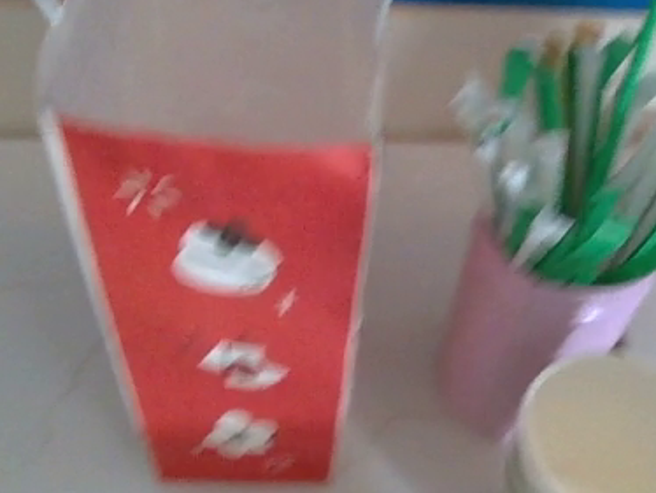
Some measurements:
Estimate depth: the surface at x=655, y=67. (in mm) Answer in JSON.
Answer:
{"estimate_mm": 620}
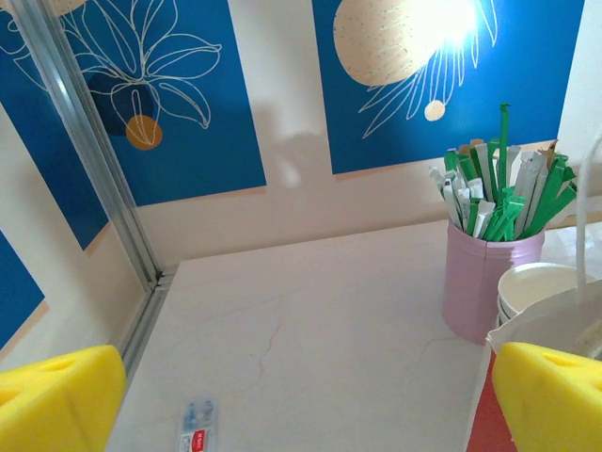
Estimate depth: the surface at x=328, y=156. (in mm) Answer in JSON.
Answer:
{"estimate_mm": 667}
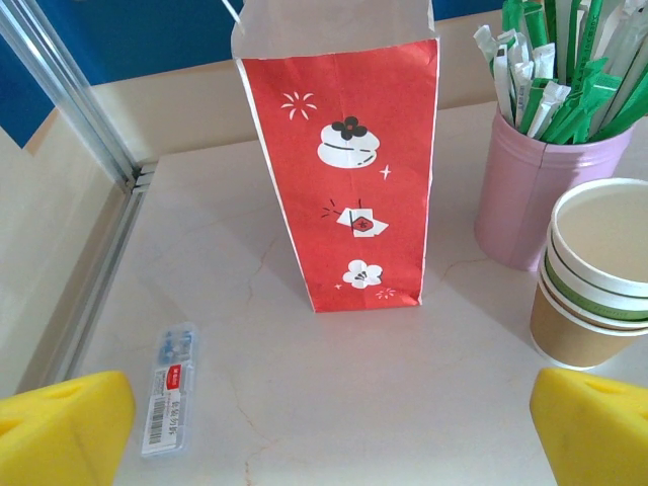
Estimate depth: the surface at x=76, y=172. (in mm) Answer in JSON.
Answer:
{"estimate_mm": 568}
